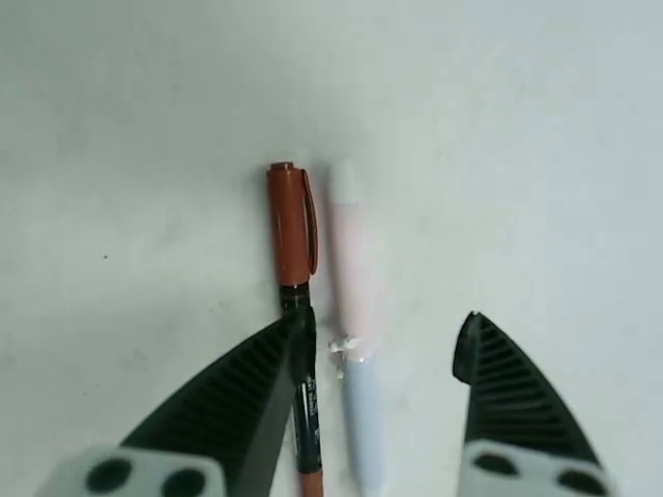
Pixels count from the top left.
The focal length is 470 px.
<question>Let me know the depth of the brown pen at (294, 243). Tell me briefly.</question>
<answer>It's roughly 0.167 m from the lens.</answer>
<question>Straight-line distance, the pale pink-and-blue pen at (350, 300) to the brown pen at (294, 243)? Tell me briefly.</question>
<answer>Estimated: 0.034 m.</answer>
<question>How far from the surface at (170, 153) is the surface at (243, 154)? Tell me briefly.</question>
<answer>Somewhere around 0.024 m.</answer>
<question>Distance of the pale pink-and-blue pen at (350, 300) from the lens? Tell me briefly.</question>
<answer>Roughly 0.183 m.</answer>
